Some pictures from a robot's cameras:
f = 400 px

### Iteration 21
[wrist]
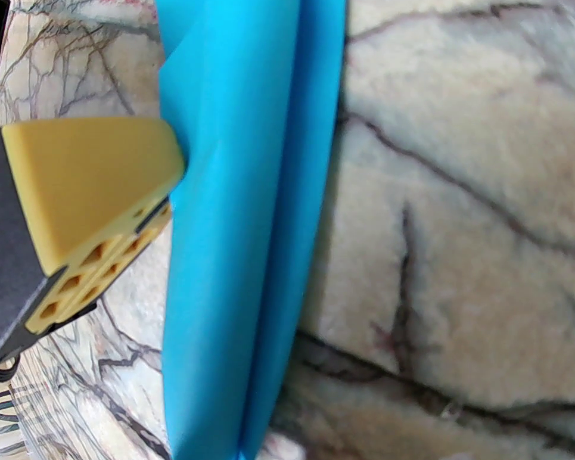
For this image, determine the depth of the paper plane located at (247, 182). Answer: 0.069 meters
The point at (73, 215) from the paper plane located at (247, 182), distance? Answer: 0.036 meters

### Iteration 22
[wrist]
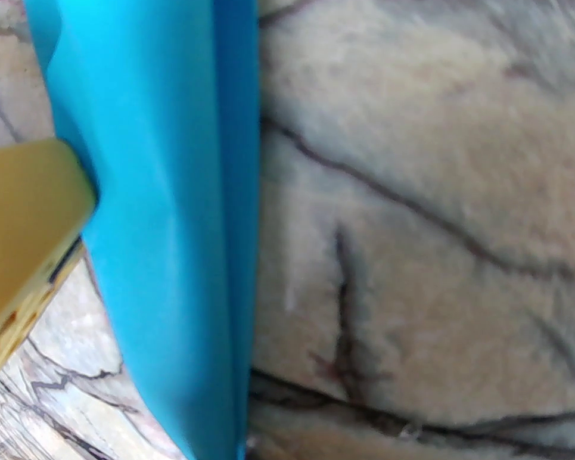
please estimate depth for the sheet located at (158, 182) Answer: 0.059 meters
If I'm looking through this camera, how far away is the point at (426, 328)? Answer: 0.056 meters
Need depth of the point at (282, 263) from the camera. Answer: 0.064 meters
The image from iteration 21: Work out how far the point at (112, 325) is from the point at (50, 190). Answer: 0.097 meters
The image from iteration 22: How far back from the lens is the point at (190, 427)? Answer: 0.080 meters
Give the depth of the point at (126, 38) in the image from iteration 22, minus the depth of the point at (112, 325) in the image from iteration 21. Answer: -0.101 meters
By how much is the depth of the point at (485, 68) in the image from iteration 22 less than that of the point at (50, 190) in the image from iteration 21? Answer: 0.028 meters
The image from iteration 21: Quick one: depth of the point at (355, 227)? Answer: 0.075 meters
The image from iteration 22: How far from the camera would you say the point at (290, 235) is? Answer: 0.062 meters
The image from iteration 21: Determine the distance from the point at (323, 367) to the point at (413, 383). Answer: 0.021 meters
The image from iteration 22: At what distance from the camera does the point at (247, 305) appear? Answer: 0.066 meters
